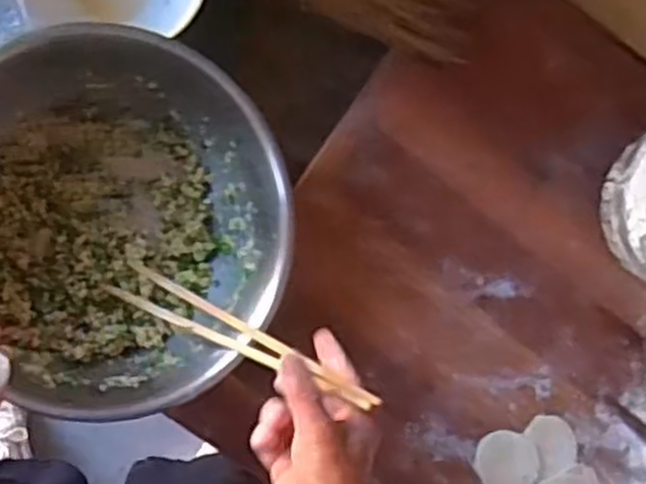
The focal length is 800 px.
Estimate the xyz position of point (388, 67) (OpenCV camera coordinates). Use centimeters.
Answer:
(4.9, -14.2, 69.7)

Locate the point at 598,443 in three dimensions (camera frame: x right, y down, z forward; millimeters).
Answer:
(237, 180, 744)

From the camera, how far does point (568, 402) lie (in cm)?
73.7

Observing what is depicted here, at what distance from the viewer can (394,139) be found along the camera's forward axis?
27.80 inches

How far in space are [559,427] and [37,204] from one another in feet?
1.58

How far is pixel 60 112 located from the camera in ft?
2.10

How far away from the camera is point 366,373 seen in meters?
0.68

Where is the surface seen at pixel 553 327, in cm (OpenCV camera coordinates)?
(19.6, 7.7, 73.8)

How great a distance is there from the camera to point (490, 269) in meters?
0.72

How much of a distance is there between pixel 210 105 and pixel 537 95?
0.956 ft

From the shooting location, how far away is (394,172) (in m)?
0.70

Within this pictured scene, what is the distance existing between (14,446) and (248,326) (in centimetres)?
64.9

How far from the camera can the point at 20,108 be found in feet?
2.01

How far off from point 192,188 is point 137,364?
5.99 inches

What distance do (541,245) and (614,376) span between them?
5.27 inches

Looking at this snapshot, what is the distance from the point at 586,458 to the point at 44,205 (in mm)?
512

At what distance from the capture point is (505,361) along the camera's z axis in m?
0.73

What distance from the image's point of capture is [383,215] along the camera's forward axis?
0.69 m
